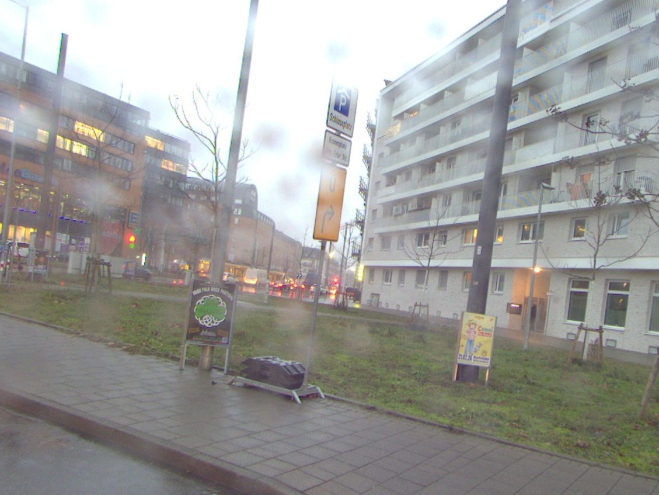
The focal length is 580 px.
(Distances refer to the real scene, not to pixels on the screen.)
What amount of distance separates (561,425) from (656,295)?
2202cm

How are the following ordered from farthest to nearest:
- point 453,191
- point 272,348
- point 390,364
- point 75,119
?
point 453,191 → point 75,119 → point 272,348 → point 390,364

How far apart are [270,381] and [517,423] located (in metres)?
3.19

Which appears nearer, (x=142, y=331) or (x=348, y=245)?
(x=348, y=245)

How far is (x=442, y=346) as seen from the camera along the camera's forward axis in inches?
664

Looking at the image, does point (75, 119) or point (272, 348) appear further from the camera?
point (75, 119)

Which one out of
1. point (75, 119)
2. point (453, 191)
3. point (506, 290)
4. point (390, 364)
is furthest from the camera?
point (453, 191)

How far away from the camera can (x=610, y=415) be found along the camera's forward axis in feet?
26.0

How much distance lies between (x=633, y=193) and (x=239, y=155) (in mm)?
5247

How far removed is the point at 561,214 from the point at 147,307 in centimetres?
2347

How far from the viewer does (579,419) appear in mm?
7632

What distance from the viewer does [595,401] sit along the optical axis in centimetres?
924

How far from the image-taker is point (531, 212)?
33364 millimetres

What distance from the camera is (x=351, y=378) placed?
9.00 m

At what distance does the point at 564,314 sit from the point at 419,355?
20824 millimetres

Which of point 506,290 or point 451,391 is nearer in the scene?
point 451,391

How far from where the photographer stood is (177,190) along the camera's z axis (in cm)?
1281

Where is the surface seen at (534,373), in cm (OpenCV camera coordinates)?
(445, 260, 1195)

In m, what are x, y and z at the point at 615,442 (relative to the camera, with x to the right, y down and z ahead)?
(3.43, 2.24, 6.46)

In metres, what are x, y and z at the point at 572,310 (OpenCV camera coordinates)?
(13.65, 3.34, 31.08)

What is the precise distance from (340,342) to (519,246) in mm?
23473

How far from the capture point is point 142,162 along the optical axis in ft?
64.7

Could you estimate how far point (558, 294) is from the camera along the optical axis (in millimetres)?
31605
